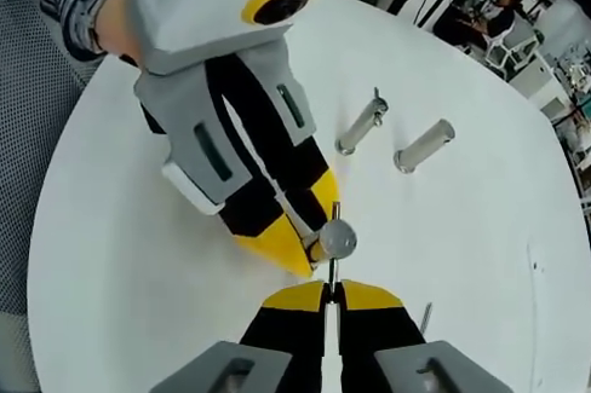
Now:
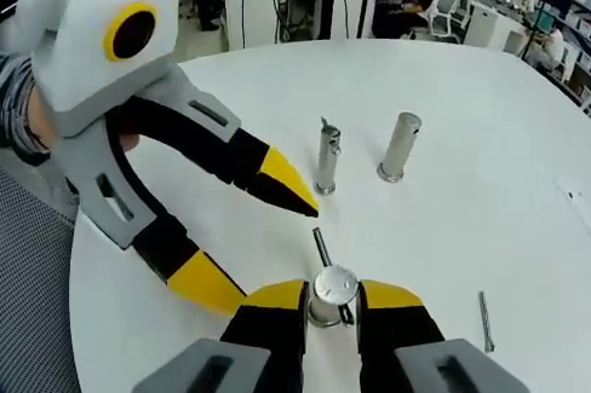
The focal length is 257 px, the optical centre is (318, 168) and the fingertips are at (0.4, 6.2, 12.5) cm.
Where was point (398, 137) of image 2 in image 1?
[428, 138]
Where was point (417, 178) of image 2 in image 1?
[423, 180]
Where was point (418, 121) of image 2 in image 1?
[452, 133]
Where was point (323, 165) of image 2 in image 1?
[356, 128]
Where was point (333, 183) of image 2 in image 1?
[354, 148]
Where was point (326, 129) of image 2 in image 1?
[377, 100]
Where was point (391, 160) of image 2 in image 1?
[411, 153]
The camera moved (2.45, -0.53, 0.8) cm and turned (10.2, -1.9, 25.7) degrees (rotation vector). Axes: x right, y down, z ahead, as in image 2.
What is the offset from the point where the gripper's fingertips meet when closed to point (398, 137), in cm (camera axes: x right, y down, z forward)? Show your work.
Match in image 1: (428, 138)
Lens distortion: too large to triangulate
Depth by eye ≈ 19.9 cm
Right of the camera ≈ 6.4 cm
Down from the camera ≈ -2.5 cm
Offset = (right, down, depth) − fingertips = (6.4, -2.5, 19.9) − (0.4, 6.2, 12.5) = (6.0, -8.7, 7.4) cm
Between the fingers? no
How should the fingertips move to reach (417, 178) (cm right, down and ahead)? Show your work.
Match in image 1: (423, 180)
Lens distortion: too large to triangulate
Depth by eye ≈ 23.4 cm
Right of the camera ≈ 9.5 cm
Down from the camera ≈ 0.9 cm
Offset = (right, down, depth) − fingertips = (9.5, 0.9, 23.4) − (0.4, 6.2, 12.5) = (9.1, -5.3, 10.9) cm
Between the fingers? no
